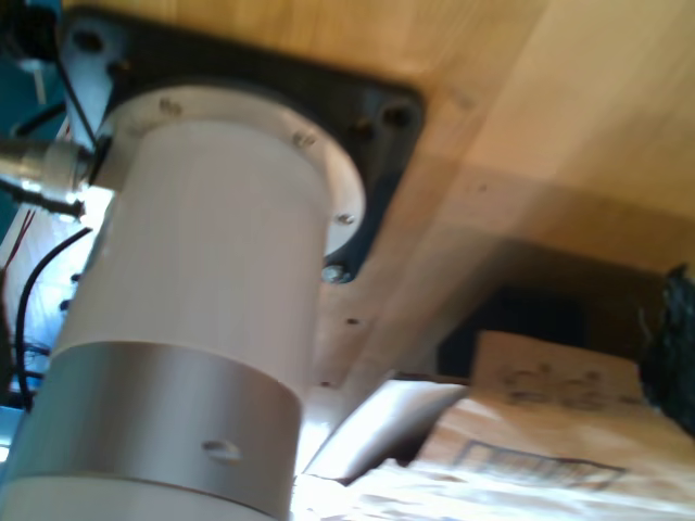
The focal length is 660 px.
Query: Report the depth value at the wooden table at (565, 110).
1: 26.7 cm
2: 42.4 cm
Result: 1
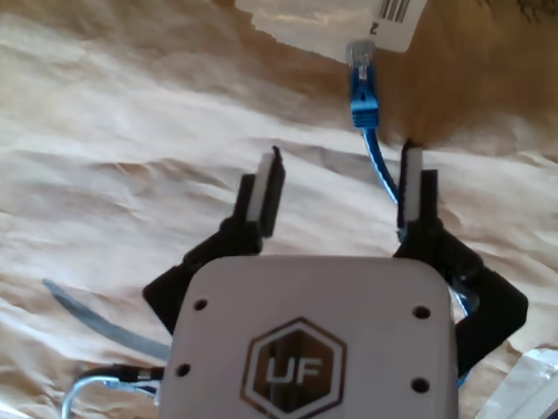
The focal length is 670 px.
Query: Report the depth value at the brown paper at (85, 157).
1: 20.0 cm
2: 10.5 cm
3: 38.1 cm
4: 72.8 cm
Result: 3
